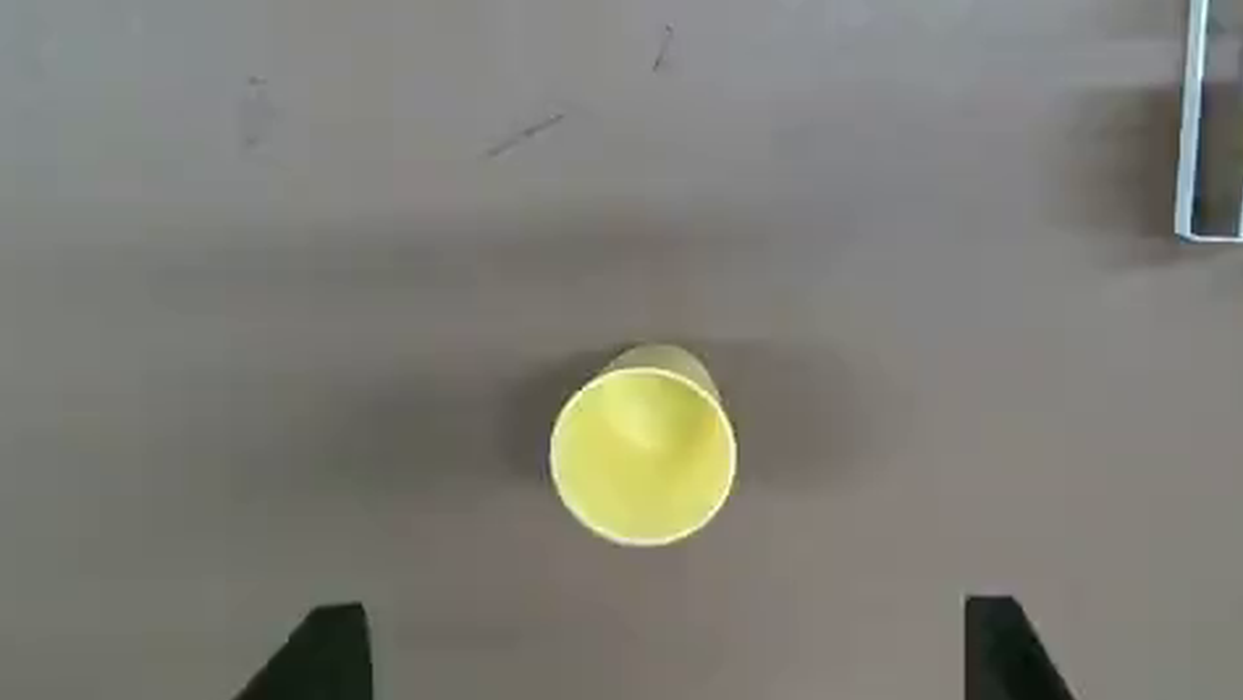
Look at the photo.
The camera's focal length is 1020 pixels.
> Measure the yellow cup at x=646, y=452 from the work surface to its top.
Roughly 80 mm
